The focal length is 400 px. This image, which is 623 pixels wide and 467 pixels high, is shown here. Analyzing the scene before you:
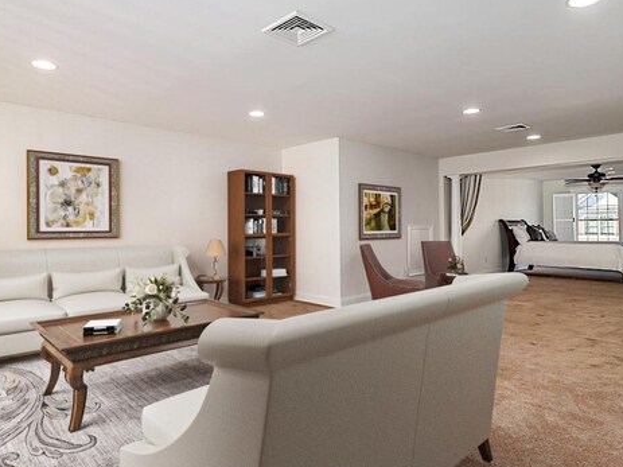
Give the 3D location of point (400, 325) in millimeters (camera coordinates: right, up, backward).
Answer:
(268, -280, -1251)

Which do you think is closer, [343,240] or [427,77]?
[427,77]

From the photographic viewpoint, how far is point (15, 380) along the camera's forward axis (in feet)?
9.60

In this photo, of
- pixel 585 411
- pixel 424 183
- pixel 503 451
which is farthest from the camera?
pixel 424 183

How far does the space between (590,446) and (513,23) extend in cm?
247

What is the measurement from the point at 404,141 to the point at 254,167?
2.31 meters

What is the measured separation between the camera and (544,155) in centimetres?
658

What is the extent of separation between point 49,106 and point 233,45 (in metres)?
2.59

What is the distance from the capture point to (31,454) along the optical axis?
6.50 ft

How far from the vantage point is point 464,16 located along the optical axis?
247cm

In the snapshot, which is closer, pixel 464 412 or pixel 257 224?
pixel 464 412

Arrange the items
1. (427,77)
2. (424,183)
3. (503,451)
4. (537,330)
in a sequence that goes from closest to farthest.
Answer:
(503,451), (427,77), (537,330), (424,183)

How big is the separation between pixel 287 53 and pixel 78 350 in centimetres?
240

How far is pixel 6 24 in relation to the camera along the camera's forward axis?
236cm

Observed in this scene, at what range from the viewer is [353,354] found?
1.16m

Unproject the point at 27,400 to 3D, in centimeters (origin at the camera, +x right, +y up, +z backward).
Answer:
(-192, -112, -258)

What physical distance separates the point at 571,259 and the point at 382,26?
26.9 feet

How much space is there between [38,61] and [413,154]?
5784mm

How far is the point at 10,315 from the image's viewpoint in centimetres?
317

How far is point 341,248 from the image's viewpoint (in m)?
5.70

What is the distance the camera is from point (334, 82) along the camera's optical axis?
352cm

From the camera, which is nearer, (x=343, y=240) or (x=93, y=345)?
(x=93, y=345)

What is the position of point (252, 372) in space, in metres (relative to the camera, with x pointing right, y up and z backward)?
(-0.14, -0.33, -0.95)
